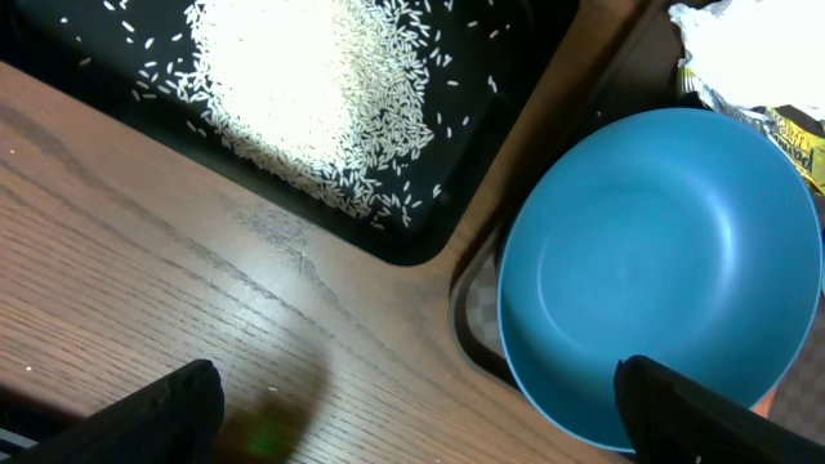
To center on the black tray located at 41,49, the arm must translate left.
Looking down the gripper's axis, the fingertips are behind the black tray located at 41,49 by 17.1 cm.
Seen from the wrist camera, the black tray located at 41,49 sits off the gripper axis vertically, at 6.3 cm up.
